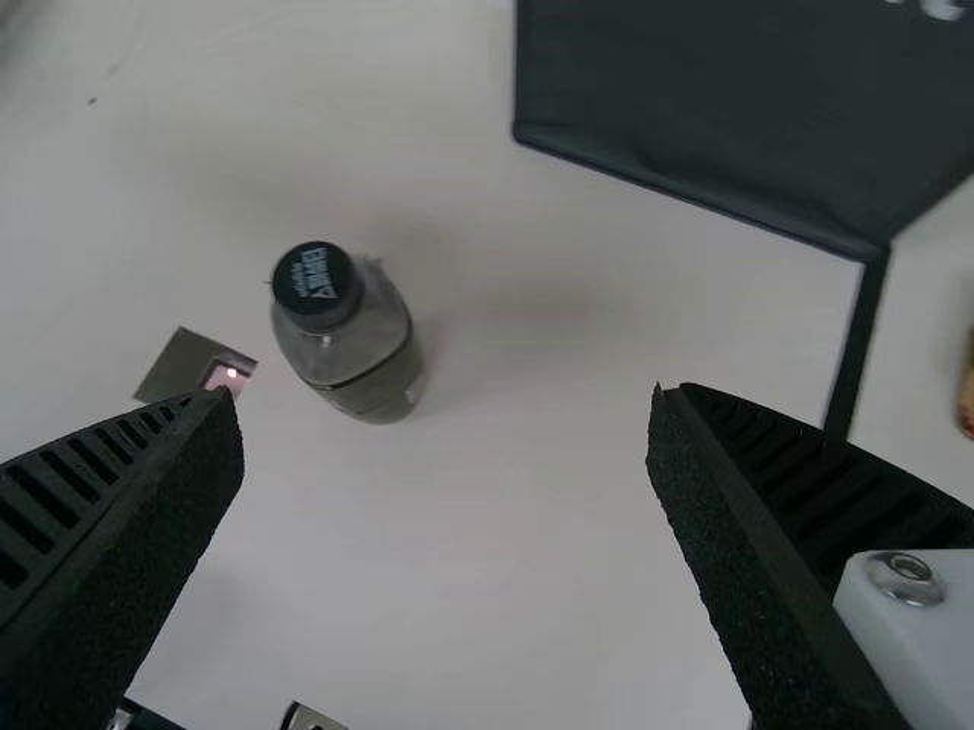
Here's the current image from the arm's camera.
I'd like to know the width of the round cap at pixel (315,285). 41 mm
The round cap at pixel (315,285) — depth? 265 mm
